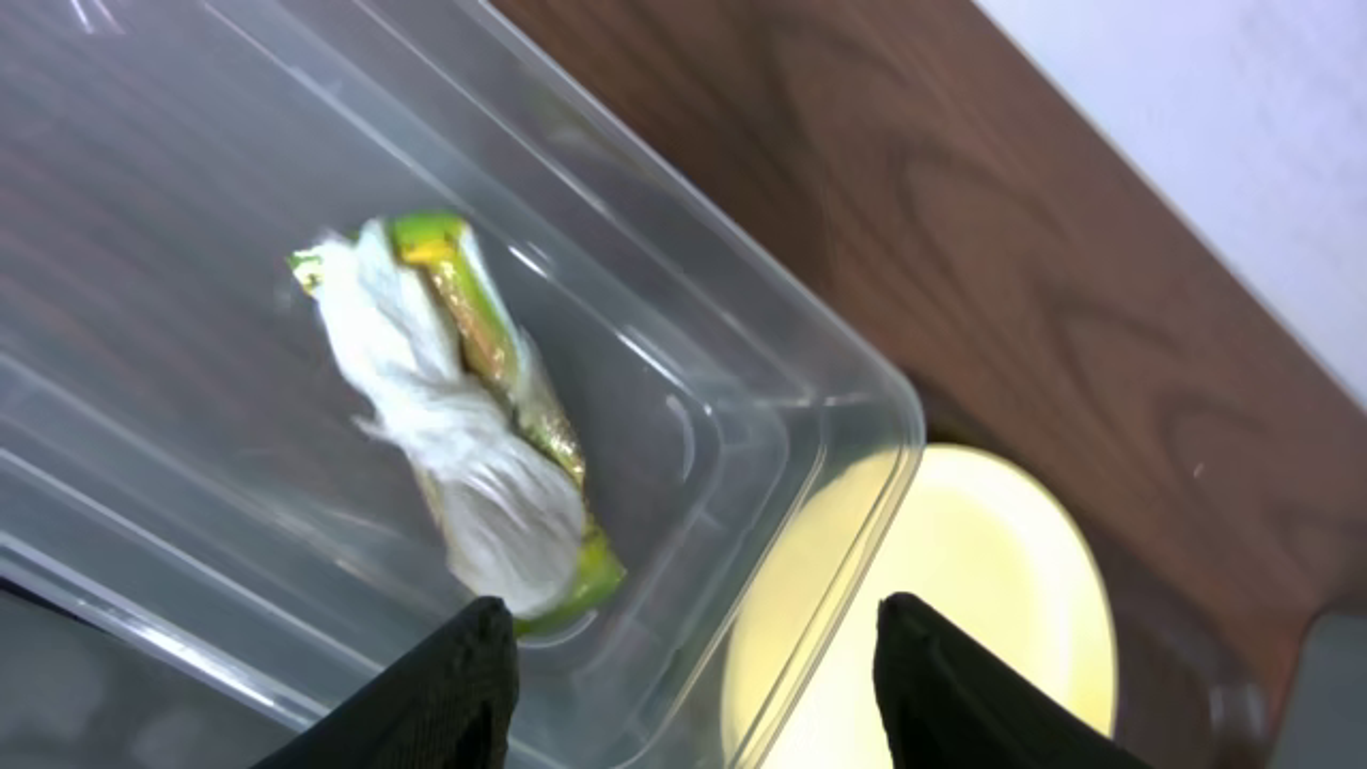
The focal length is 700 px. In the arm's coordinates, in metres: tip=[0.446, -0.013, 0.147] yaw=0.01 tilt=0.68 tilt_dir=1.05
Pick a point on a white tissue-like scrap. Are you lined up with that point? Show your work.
White tissue-like scrap: pixel (509, 505)
Going straight down, the gripper lands at: (529, 541)
Offset right in the picture ≈ -0.006 m
Offset up in the picture ≈ 0.011 m
Picture right, in the arm's axes = (cos(yaw), sin(yaw)) = (cos(0.01), sin(0.01)) = (1.000, 0.010)
Picture up, in the arm's axes = (-sin(yaw), cos(yaw)) = (-0.010, 1.000)
Move = offset right × picture right + offset up × picture up = -0.006 × (1.000, 0.010) + 0.011 × (-0.010, 1.000) = (-0.006, 0.011) m
Goal = tip + move = (0.446, -0.013) + (-0.006, 0.011) = (0.440, -0.002) m
Length of the move = √((-0.006)² + 0.011²) = 0.013 m
Lined up (within 0.02 m)? 0.013 < 0.02, so yes
